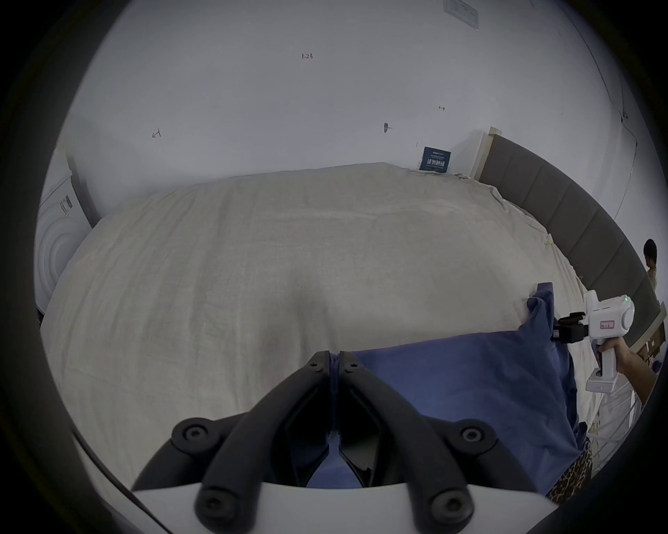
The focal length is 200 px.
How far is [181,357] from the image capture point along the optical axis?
0.674ft

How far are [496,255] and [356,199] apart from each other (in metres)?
0.412

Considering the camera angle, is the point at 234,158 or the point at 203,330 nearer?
the point at 203,330

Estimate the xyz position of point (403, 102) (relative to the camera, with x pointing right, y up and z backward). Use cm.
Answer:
(29.2, 69.9, -60.6)

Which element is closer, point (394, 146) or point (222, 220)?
point (222, 220)

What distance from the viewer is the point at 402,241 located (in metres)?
0.406

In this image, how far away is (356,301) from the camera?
299 mm

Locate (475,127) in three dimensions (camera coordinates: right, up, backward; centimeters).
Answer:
(74.9, 74.5, -68.8)

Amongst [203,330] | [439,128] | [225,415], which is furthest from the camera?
[439,128]

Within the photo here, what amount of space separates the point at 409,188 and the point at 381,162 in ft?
0.967

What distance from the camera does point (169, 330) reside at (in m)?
0.228

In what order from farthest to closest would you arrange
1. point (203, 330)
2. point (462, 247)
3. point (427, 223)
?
point (427, 223) > point (462, 247) > point (203, 330)

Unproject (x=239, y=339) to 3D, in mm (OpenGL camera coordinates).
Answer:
(-131, -99, -240)

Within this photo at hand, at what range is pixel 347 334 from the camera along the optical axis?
26.1 cm

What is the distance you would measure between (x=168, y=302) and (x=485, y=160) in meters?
1.354

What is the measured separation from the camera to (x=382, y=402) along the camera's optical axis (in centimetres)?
6.2

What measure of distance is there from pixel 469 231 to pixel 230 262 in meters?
0.585

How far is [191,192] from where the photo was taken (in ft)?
1.875

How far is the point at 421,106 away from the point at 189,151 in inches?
39.70

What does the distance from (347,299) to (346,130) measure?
71.9 centimetres

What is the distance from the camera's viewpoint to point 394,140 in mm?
737

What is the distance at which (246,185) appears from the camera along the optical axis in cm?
58.7

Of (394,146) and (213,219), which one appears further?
(394,146)
